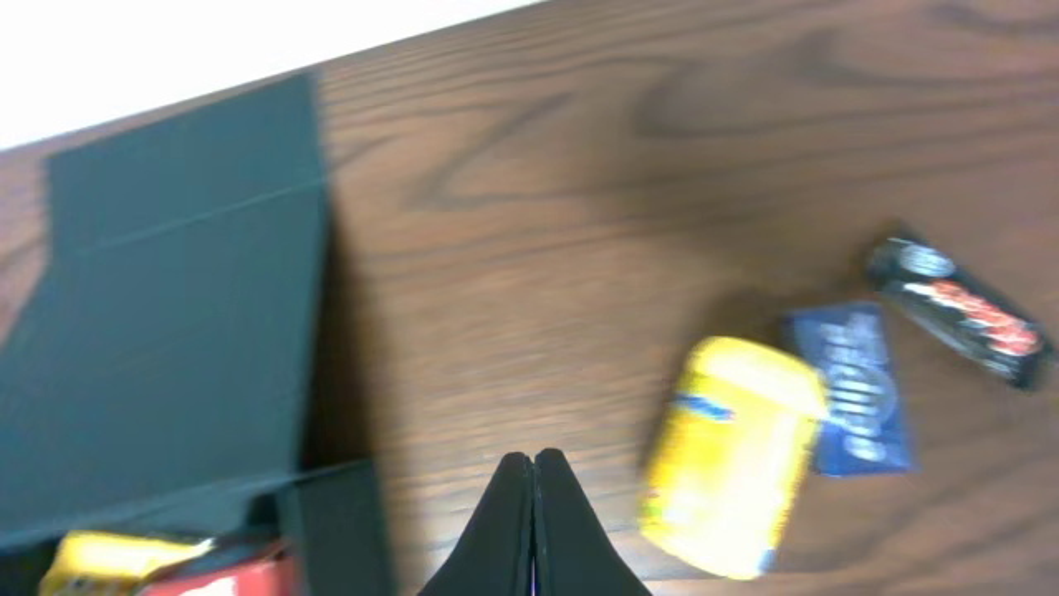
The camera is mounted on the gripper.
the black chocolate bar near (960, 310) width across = 32 mm
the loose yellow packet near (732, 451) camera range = 218 mm
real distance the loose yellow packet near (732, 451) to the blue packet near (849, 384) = 72 mm
